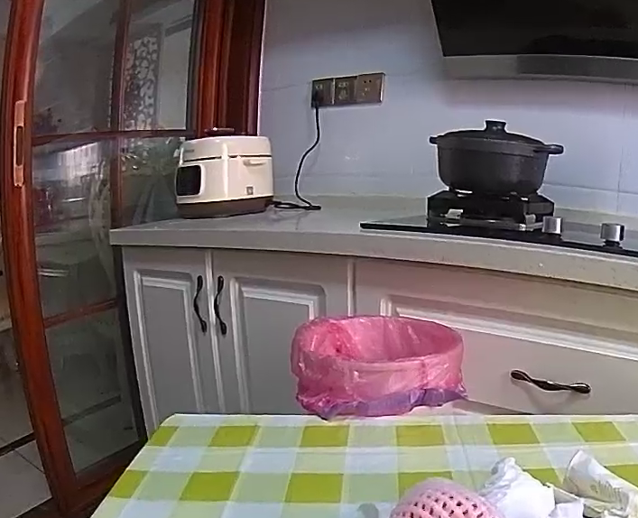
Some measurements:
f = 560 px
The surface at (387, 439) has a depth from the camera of 0.62m.
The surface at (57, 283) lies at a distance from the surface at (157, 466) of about 1.08m.
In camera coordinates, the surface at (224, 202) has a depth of 1.51m.
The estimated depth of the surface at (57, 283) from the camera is 1.48m.
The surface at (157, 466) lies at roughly 0.58m from the camera.
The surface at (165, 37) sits 1.69m from the camera.
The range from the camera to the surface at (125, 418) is 1.69m.
